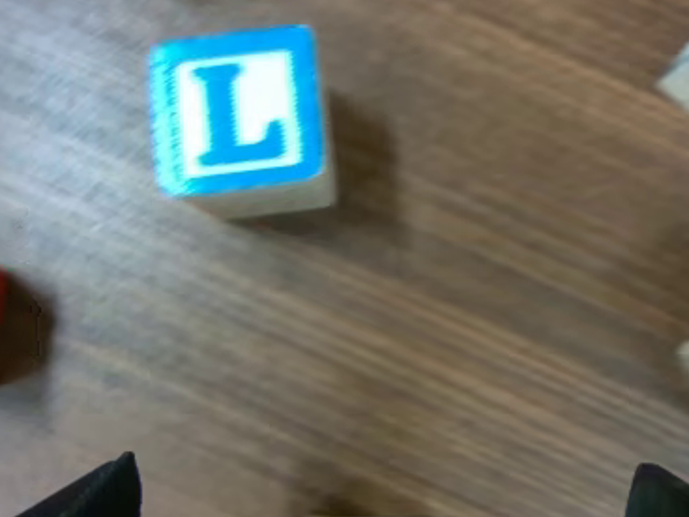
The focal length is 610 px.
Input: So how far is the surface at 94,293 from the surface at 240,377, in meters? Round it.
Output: 0.04 meters.
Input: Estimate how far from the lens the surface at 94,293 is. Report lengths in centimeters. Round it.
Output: 15 centimeters.
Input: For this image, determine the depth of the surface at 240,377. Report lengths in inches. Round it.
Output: 6 inches.
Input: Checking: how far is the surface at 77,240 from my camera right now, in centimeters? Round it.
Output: 15 centimeters.
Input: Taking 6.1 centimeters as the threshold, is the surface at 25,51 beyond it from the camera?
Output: Yes.
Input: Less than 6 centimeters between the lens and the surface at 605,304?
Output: No.
